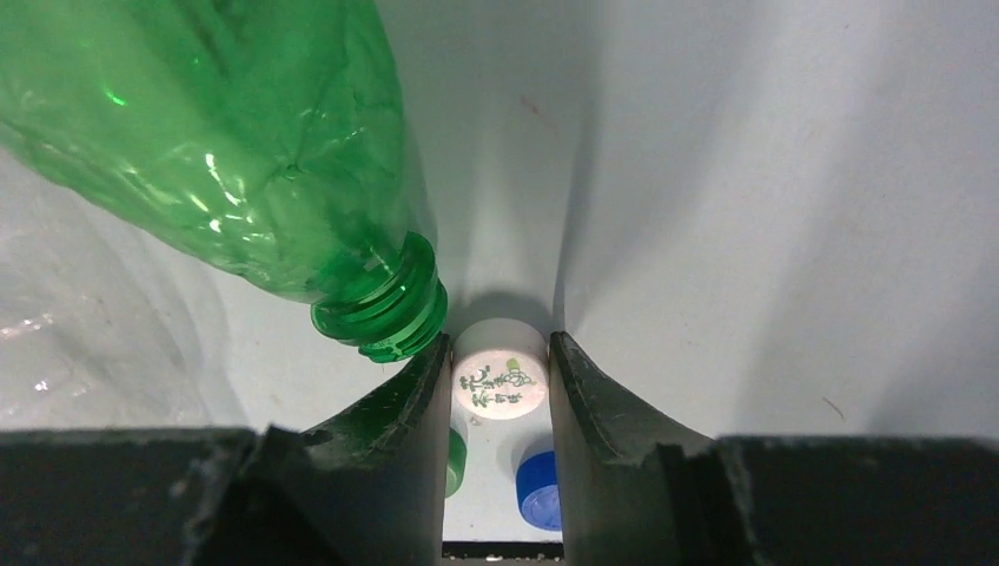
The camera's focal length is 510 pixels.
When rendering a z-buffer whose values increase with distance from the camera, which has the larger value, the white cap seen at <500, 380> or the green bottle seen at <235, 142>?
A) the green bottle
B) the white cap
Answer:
B) the white cap
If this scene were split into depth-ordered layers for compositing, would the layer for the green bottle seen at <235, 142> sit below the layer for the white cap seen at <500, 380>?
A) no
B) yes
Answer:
A) no
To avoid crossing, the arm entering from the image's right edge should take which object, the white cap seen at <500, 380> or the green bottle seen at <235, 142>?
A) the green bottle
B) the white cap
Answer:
B) the white cap
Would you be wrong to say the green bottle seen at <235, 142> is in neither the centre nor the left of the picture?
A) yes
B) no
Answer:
A) yes
